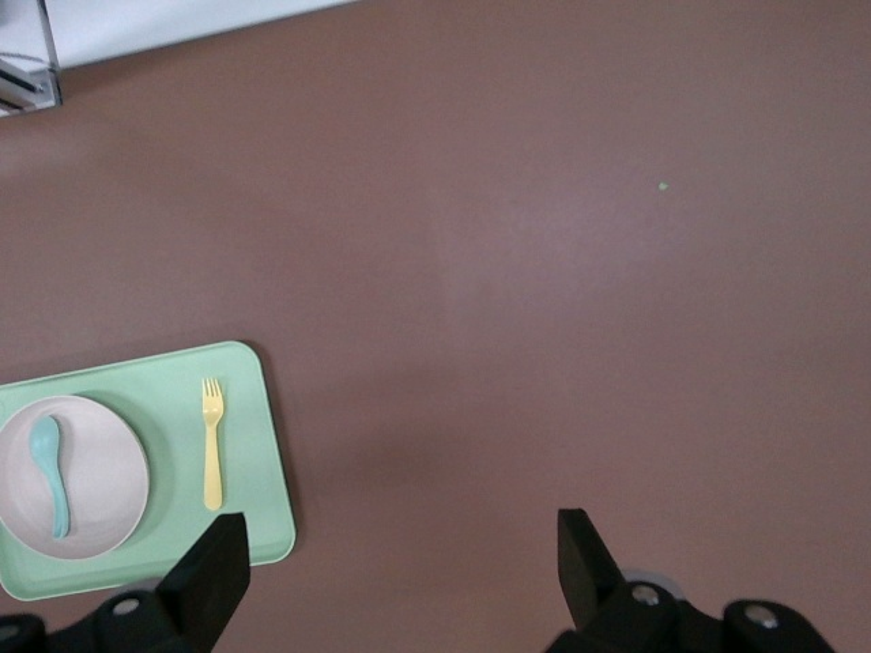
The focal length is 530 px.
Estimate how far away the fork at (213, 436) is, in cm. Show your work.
Actual span ≈ 15.7 cm
Edge pixels: (213, 378), (213, 509)
Apparent span = 509 - 378 = 131 px
Distance from the camera = focal length * actual span / apparent span = 530 * 15.7 / 131 = 63.5 cm
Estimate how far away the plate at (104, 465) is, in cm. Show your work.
Actual span ≈ 19.3 cm
Edge pixels: (74, 396), (74, 558)
Apparent span = 558 - 396 = 162 px
Distance from the camera = focal length * actual span / apparent span = 530 * 19.3 / 162 = 63.1 cm
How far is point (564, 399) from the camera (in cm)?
58.9
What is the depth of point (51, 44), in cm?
60.0
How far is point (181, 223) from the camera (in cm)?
60.8
